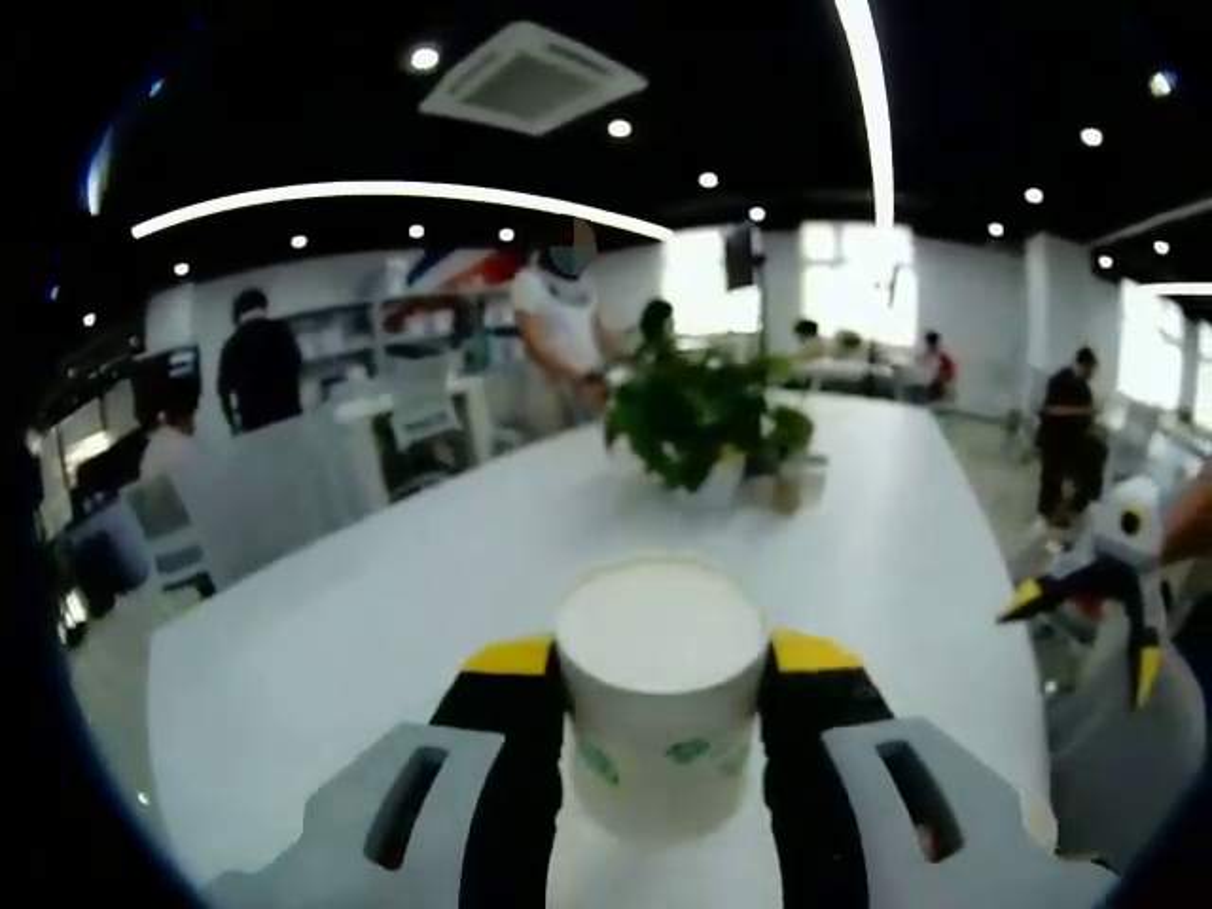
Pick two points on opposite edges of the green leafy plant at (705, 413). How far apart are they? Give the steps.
Physical size ≈ 31.1 cm
Edges: (629, 377), (788, 453)
Apparent size = sqrt((788 - 629)^2 + (453 - 377)^2) = 176 px
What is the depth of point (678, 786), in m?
0.080
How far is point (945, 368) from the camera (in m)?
3.638
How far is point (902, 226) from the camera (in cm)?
373.8
